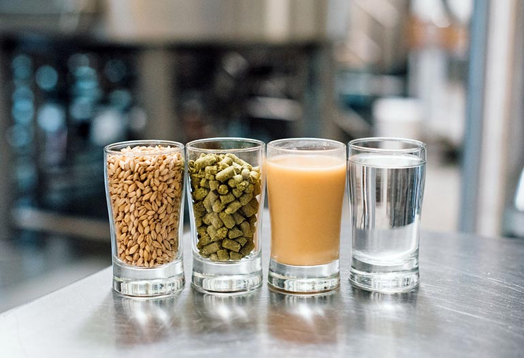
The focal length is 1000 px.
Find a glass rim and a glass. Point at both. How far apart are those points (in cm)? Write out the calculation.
Glass rim: pixel (146, 143), depth ≈ 67.1 cm
Glass: pixel (386, 212), depth ≈ 65.1 cm
Difference across the image ≈ 16.5 cm
Depth difference = 67.1 - 65.1 = 2.0 cm
Total distance = √(difference across the image² + depth difference²) = √(16.5² + 2.0²) = 16.6 cm
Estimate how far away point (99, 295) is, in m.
0.650
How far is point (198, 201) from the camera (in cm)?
64.6
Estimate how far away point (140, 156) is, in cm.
63.5
